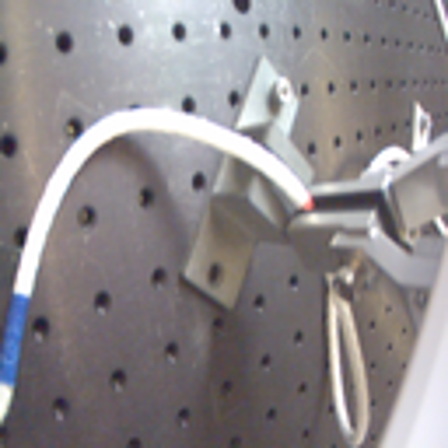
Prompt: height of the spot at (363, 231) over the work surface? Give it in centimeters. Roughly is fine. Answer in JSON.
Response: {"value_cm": 7}

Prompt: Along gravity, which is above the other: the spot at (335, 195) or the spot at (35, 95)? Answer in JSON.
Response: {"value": "spot at (335, 195)"}

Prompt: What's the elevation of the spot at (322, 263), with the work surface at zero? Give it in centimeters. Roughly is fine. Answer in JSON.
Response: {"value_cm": 5}

